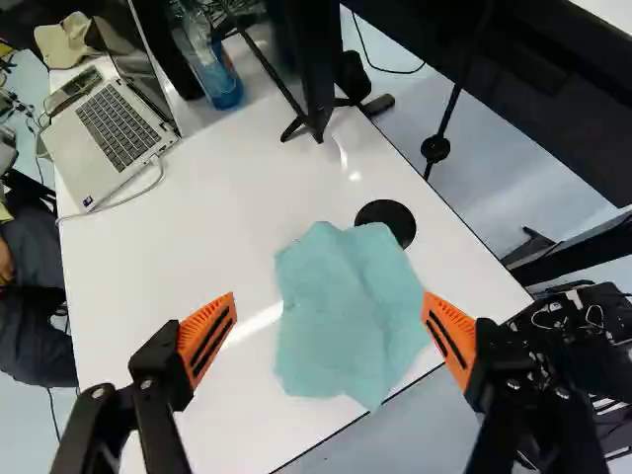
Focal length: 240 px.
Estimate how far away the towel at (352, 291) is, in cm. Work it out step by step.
True size ≈ 21.1 cm
Edges: (352, 226), (352, 398)
Size in the image = 398 - 226 = 172 px
Depth = focal length * true size / size in the image = 240 * 21.1 / 172 = 29.4 cm
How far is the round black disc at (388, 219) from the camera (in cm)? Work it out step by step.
True size ≈ 8.5 cm
Edges: (362, 207), (415, 232)
Size in the image = sqrt((415 - 362)^2 + (232 - 207)^2) = 59 px
Depth = focal length * true size / size in the image = 240 * 8.5 / 59 = 34.6 cm
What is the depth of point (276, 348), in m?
0.305
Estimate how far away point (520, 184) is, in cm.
114.4
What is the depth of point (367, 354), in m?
0.261
